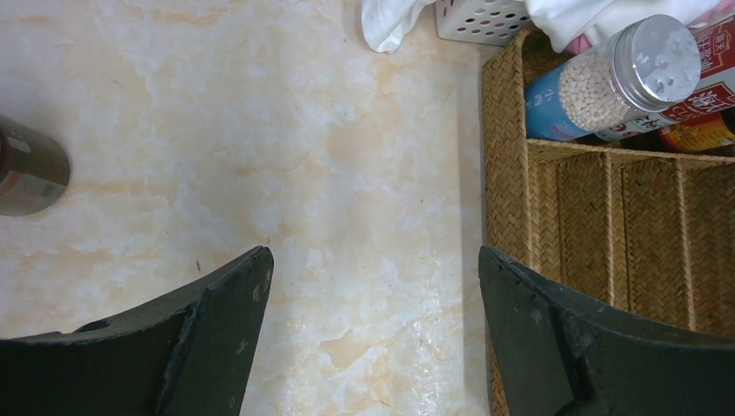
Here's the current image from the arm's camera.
depth reading for the point at (x=569, y=225) (cm) = 36.3
the point at (x=495, y=29) depth (from camera) (cm) = 34.2
range the point at (x=495, y=29) to the point at (x=338, y=26) (cm) = 14.4
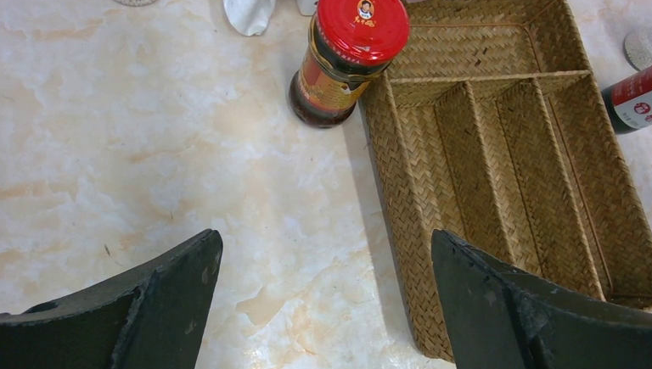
depth reading for the point at (x=261, y=179) (cm) = 34.4
the point at (x=212, y=142) depth (from camera) (cm) = 34.1
range the point at (x=261, y=328) to the point at (x=222, y=301) (cm) = 4.1
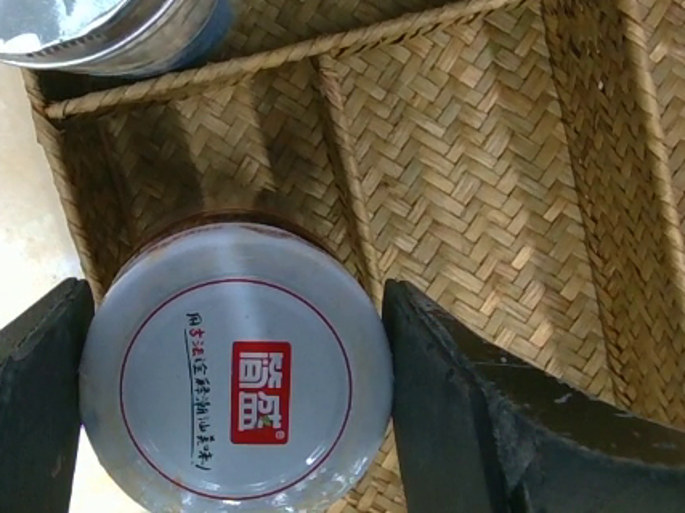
depth reading for the point at (x=543, y=210) (cm) = 27.1
the point at (x=549, y=449) depth (from camera) (cm) = 7.4
range the point at (x=557, y=230) to the point at (x=478, y=138) (cm) = 4.6
